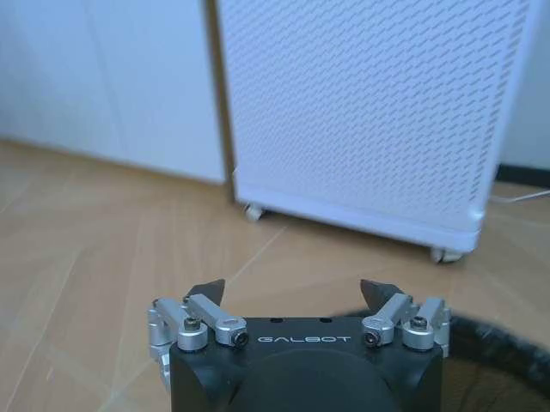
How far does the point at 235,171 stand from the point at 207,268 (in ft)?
0.867

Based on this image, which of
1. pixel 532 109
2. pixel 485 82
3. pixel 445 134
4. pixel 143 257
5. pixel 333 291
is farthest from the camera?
pixel 532 109

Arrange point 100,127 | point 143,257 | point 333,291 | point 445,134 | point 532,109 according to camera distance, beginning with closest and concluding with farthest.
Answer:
point 445,134 < point 333,291 < point 143,257 < point 532,109 < point 100,127

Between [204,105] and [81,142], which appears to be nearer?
[204,105]

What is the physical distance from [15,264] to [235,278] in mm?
528

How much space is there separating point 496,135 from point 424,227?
208mm

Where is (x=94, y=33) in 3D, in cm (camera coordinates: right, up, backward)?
(-50.4, 48.7, -93.1)

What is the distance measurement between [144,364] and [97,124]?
86.9 centimetres

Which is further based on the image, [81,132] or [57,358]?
[81,132]

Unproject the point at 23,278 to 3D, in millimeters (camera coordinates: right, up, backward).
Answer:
(-553, -152, -734)

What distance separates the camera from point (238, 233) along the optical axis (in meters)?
0.854

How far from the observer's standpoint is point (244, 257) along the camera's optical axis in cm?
76.3

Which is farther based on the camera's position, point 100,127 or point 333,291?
point 100,127

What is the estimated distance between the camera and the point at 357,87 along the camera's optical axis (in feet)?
2.006

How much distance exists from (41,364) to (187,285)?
26.5 centimetres

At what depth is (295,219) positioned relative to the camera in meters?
0.901

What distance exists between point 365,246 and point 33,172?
126.0 cm

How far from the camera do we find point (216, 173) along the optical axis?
93.0 centimetres

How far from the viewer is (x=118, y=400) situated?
481 mm

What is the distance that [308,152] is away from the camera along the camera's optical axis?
0.721 metres

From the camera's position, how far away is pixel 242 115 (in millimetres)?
764

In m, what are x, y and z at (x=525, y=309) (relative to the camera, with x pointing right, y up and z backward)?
(0.440, -0.177, -0.591)

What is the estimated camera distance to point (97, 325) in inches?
23.83
